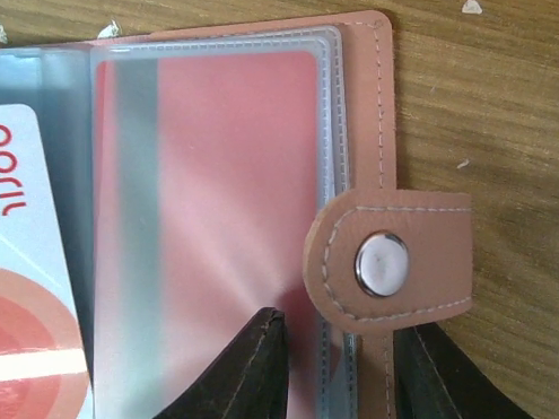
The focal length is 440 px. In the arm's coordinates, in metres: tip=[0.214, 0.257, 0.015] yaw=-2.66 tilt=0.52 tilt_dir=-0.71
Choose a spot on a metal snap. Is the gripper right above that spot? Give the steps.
Metal snap: pixel (381, 263)
Spot straight below the gripper: (341, 333)
Error right in the picture ≈ 0.012 m
Error up in the picture ≈ 0.020 m
Picture right, in the arm's axes = (cos(yaw), sin(yaw)) = (cos(-2.66), sin(-2.66)) = (-0.886, -0.463)
Picture up, in the arm's axes = (-sin(yaw), cos(yaw)) = (0.463, -0.886)
Move = error right × picture right + error up × picture up = 0.012 × (-0.886, -0.463) + 0.020 × (0.463, -0.886) = (-0.001, -0.023) m
New position = tip + move = (0.214, 0.257) + (-0.001, -0.023) = (0.213, 0.234) m
Distance to move = √((-0.001)² + (-0.023)²) = 0.023 m
Lined up (within 0.02 m)? 0.023 ≥ 0.02, so no
